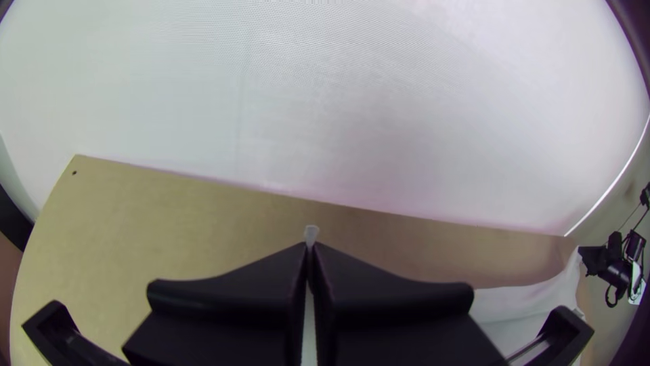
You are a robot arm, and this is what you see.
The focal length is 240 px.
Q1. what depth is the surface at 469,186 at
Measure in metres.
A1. 0.228 metres.

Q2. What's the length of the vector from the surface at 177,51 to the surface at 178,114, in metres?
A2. 0.054 metres.

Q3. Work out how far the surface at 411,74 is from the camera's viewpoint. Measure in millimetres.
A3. 139 millimetres.

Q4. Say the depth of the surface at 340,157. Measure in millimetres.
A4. 198 millimetres.

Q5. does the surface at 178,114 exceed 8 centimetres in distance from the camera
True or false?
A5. True.

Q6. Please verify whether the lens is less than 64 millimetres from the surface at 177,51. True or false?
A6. False.

